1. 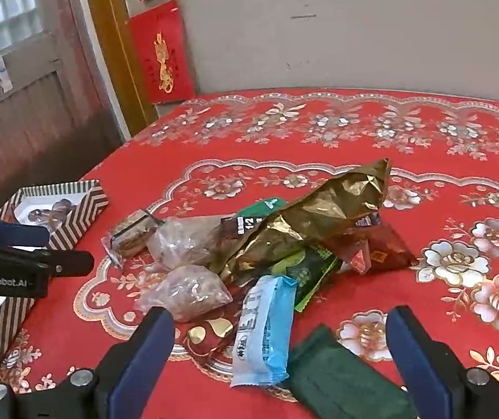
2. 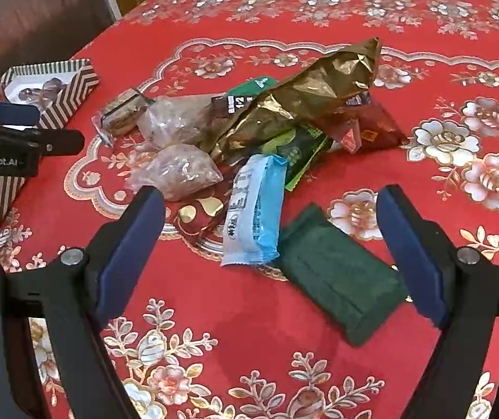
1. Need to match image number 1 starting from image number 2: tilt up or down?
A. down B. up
B
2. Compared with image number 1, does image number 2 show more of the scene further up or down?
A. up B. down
B
